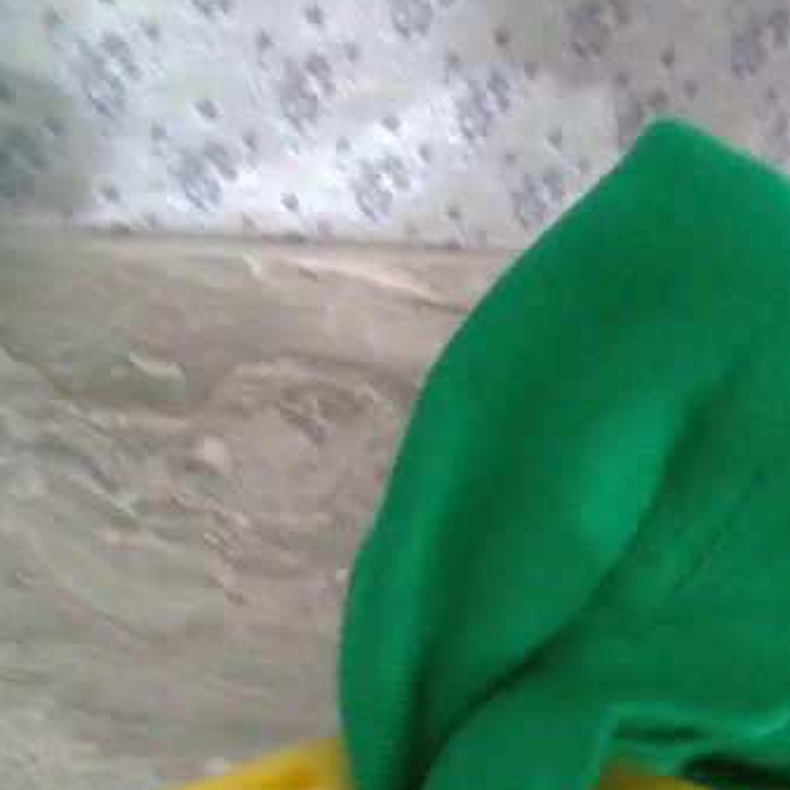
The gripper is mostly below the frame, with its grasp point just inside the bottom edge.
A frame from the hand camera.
1. In the photo, does the green cloth seen at (727, 520) appear to the left of the hand?
No.
2. Report the depth value at the green cloth seen at (727, 520). Use mm. Reply in plain English.
The scene depth at the green cloth seen at (727, 520) is 80mm.
